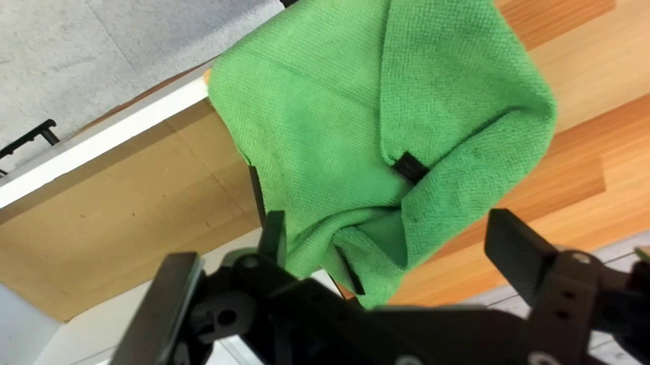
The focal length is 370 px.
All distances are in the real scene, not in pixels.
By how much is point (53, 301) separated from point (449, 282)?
17.45 inches

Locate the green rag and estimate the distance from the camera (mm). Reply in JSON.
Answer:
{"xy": [325, 116], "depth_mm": 223}

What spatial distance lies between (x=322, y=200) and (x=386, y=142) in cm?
5.5

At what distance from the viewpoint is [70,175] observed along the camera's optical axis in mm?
325

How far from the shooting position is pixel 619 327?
11.4cm

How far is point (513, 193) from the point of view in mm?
259

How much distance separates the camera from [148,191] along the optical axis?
346 millimetres

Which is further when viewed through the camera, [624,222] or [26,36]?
[26,36]

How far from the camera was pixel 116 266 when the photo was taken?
1.332ft

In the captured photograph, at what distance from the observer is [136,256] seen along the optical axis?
39.8 centimetres

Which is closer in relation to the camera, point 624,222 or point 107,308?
point 624,222

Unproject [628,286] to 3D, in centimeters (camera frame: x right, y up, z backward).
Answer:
(9.0, -3.1, -11.1)

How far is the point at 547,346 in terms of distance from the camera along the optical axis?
73mm

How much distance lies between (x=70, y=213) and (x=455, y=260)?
13.67 inches

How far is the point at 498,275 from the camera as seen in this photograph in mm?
296

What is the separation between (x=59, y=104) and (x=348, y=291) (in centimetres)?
73.2

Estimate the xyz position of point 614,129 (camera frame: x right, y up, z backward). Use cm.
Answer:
(18.3, 3.5, -23.6)

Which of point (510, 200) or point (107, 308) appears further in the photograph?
point (107, 308)
